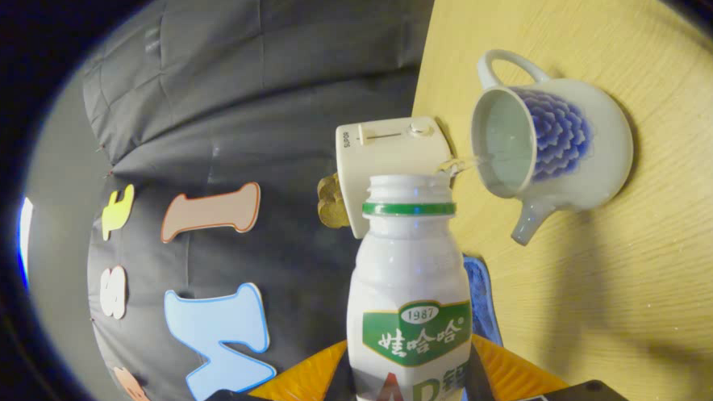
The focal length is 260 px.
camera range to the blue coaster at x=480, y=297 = 29.2 cm.
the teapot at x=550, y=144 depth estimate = 8.5 cm.
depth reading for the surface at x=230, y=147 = 68.8 cm.
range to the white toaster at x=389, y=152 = 35.8 cm.
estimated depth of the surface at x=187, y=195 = 63.7 cm.
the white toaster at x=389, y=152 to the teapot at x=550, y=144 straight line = 27.8 cm.
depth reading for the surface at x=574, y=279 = 13.2 cm.
